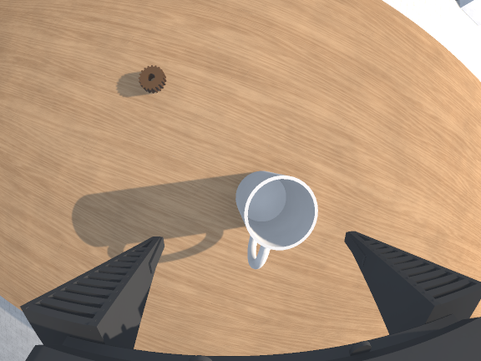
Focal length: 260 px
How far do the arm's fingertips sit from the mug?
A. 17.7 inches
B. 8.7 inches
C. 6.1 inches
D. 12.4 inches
B
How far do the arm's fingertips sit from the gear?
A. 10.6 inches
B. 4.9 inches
A
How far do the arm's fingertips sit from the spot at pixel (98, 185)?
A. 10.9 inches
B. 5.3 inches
A
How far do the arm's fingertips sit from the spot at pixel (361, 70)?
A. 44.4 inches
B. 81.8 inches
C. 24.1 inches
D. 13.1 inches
D
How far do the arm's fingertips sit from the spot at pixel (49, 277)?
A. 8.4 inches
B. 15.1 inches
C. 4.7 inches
B
